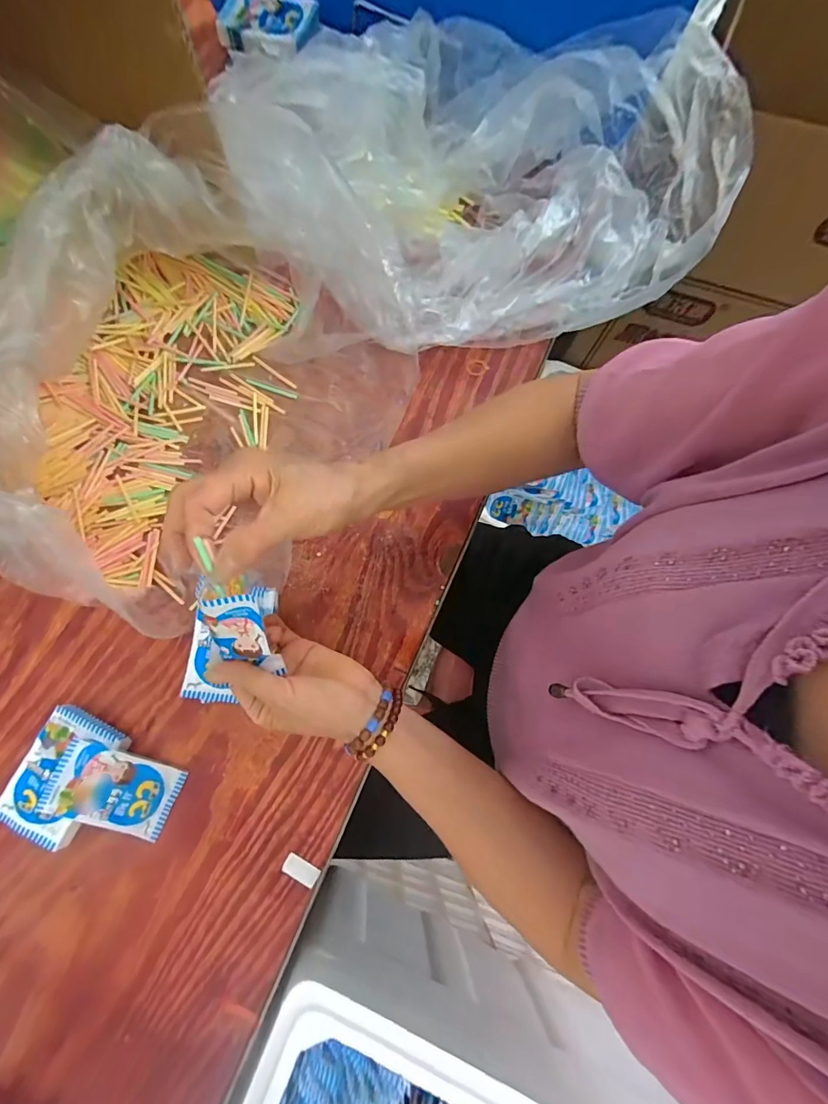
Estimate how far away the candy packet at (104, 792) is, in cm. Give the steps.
Opposite edges: (51, 773), (170, 813)
Physical size ≈ 11.3 cm
Apparent size = sqrt((170 - 51)^2 + (813 - 773)^2) = 126 px
Focal length ≈ 430 px
Depth = focal length * physical size / apparent size = 430 * 11.3 / 126 = 38.6 cm
